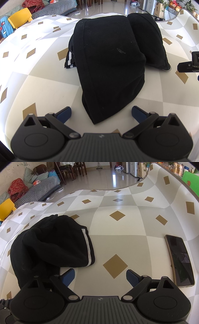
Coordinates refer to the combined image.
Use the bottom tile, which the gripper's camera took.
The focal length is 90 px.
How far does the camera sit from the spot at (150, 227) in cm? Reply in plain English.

Close to 26.4cm.

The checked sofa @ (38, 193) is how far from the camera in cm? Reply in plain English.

108.1cm, roughly.

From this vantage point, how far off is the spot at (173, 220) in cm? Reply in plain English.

Maybe 27.3cm.

